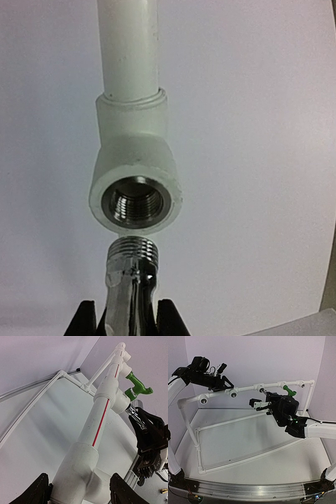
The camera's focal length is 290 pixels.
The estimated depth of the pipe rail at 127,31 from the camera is 10.5 centimetres.
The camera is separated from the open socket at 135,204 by 12.0 centimetres.
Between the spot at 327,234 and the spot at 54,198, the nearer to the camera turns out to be the spot at 54,198.
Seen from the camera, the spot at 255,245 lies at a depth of 60.8 centimetres.
